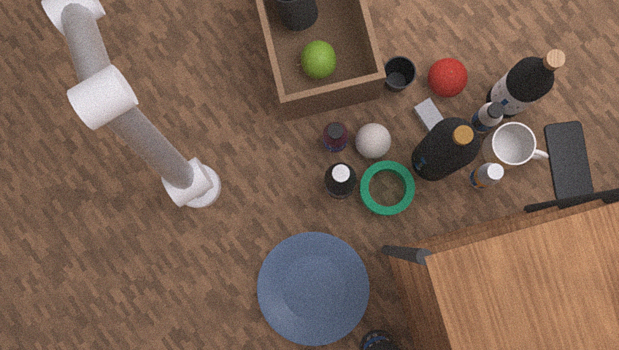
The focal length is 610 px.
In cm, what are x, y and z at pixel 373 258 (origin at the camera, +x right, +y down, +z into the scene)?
(13.1, 17.1, 125.7)

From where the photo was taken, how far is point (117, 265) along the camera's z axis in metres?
1.277

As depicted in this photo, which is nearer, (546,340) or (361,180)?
(546,340)

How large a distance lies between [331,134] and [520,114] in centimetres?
41.6

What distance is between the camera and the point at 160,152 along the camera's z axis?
3.382ft

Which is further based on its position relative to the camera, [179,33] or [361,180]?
[179,33]

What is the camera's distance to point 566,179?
125.0cm

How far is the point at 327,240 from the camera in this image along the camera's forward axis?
124.8 cm

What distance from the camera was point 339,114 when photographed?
1.292 metres

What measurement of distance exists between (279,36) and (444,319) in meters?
0.792

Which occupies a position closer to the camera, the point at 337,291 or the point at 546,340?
the point at 546,340

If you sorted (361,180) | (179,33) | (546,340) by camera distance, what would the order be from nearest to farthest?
(546,340) < (361,180) < (179,33)

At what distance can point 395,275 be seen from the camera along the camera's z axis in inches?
48.75

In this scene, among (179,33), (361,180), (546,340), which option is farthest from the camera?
(179,33)

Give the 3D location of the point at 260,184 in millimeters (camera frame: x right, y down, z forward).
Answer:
(-102, 21, 1283)

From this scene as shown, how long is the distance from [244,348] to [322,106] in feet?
1.700

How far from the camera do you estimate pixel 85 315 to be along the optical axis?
126.9cm

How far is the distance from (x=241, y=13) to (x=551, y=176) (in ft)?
2.421

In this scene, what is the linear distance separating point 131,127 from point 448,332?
55.9cm

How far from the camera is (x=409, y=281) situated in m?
1.062

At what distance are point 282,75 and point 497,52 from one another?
0.455 m

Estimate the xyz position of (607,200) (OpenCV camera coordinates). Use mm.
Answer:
(425, 37, 874)

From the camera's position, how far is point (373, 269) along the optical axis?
1.255 m
